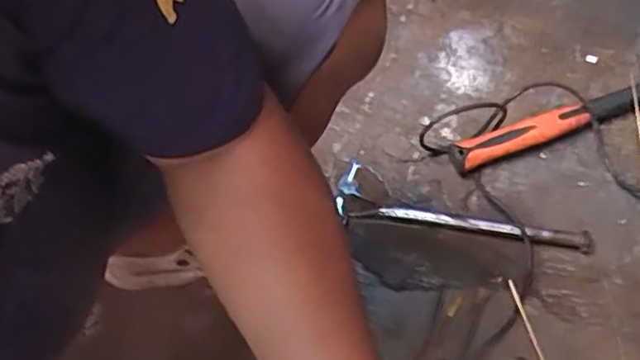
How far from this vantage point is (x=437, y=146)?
2.852ft

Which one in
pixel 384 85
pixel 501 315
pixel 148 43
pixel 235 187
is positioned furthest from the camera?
pixel 384 85

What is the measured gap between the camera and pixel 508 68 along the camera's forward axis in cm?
89.6

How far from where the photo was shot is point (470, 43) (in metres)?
0.931

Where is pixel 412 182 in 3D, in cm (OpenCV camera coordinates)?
(12.5, 0.3, 86.6)

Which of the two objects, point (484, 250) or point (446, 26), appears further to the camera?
point (446, 26)

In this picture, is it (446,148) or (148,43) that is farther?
(446,148)

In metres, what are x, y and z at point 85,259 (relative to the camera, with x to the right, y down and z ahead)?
(-0.153, 0.052, 0.419)

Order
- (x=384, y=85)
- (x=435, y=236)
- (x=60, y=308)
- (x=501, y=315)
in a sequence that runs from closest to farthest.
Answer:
(x=60, y=308), (x=501, y=315), (x=435, y=236), (x=384, y=85)

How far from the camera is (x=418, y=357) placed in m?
0.747

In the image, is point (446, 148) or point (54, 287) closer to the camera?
point (54, 287)

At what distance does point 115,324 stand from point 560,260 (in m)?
0.560

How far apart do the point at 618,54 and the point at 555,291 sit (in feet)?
1.191

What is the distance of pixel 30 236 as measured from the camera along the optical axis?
362mm

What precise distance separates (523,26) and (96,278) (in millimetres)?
740

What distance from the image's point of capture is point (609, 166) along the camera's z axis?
0.850m

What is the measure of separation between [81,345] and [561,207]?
0.630 m

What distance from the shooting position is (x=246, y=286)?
0.382m

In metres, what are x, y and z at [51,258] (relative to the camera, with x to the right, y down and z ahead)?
(-0.161, 0.047, 0.384)

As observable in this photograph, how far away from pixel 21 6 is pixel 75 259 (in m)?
0.218

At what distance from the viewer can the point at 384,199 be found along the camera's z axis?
85.8 cm

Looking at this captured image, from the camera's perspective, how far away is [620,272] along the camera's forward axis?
31.55 inches

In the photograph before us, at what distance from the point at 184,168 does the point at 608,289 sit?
2.036ft
